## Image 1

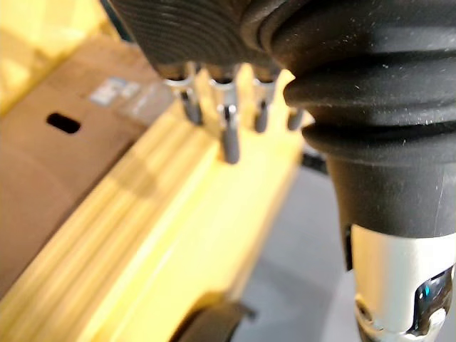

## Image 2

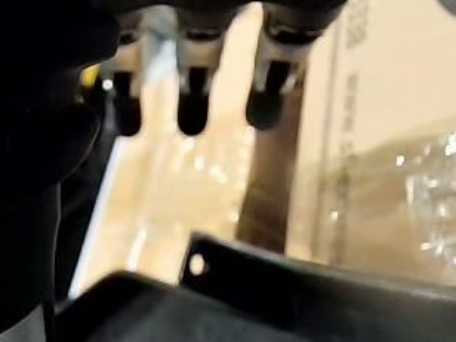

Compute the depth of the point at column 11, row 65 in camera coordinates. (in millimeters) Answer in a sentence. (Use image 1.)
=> From where the picture was taken, the point at column 11, row 65 is about 378 mm away.
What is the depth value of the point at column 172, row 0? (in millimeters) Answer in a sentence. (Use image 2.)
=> Measured from the camera, the point at column 172, row 0 is 99 mm away.
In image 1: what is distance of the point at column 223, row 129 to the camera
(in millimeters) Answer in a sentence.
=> The point at column 223, row 129 appears at a camera distance of 125 mm.
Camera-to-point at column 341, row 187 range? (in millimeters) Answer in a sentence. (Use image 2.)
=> The range from the camera to the point at column 341, row 187 is 228 mm.
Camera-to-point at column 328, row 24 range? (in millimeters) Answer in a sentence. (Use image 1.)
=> Along the camera's viewing axis, the point at column 328, row 24 is 52 mm out.
